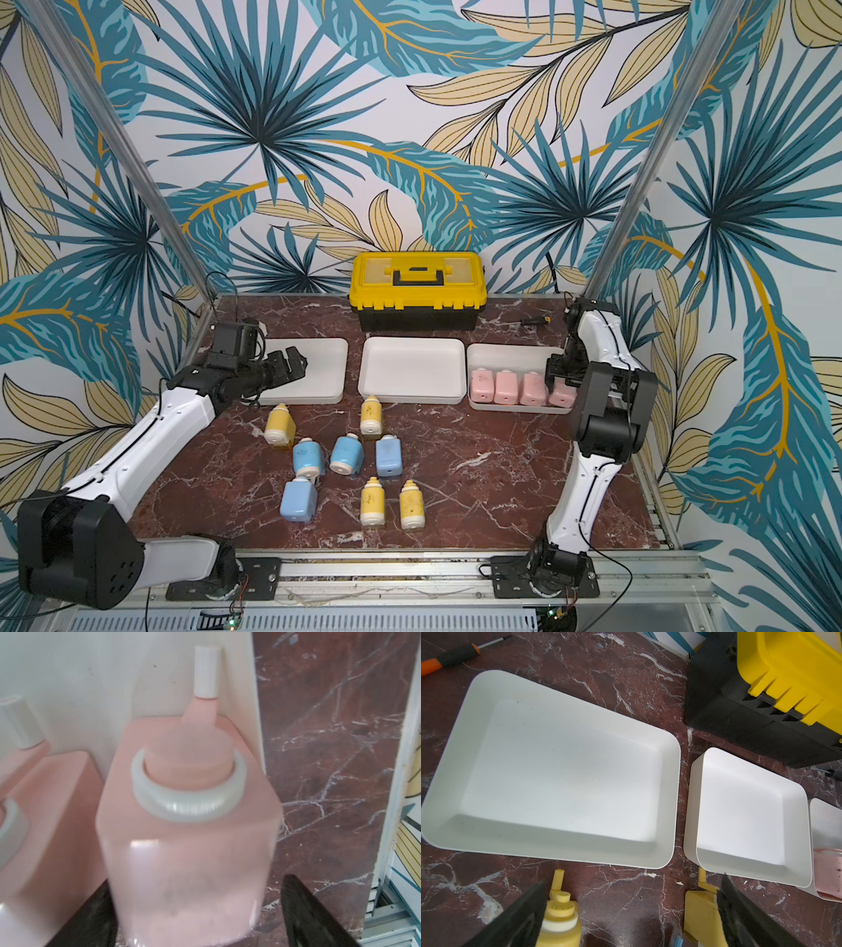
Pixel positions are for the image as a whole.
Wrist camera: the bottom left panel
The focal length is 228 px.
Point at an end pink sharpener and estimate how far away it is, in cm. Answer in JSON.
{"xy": [187, 837], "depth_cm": 5.8}
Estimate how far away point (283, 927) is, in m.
0.268
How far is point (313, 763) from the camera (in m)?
0.155
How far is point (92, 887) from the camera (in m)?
0.100
